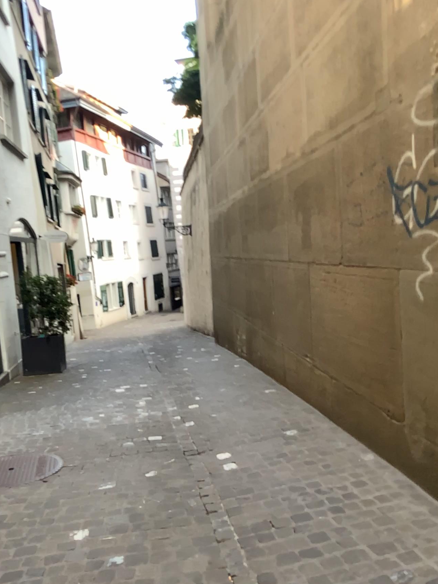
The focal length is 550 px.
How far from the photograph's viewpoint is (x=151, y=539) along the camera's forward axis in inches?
106

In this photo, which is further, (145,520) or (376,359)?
(376,359)

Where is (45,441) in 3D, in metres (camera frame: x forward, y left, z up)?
(4.50, 1.43, -1.24)

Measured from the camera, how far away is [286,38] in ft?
16.4

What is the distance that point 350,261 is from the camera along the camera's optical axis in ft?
12.4

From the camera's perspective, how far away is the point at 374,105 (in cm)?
323

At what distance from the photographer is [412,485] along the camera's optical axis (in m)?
3.01

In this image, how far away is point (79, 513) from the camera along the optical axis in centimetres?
304

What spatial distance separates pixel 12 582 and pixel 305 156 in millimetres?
3712

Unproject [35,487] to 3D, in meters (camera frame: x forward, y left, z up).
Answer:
(3.47, 1.17, -1.25)

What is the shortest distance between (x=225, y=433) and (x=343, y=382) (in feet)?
3.31

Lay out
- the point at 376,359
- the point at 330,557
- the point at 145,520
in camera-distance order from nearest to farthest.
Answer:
the point at 330,557
the point at 145,520
the point at 376,359

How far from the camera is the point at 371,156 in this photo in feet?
10.9

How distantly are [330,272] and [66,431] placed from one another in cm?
264

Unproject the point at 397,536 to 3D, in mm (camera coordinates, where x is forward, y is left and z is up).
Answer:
(2495, -806, -1106)

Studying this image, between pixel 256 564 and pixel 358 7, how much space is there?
3138 mm

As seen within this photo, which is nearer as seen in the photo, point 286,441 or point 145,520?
point 145,520

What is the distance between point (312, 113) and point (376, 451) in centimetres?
261

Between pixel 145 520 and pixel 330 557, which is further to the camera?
pixel 145 520

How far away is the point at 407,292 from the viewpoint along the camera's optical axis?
9.98 ft

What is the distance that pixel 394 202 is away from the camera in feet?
9.70

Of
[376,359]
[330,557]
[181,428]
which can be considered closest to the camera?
[330,557]

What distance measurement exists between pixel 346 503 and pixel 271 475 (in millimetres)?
610
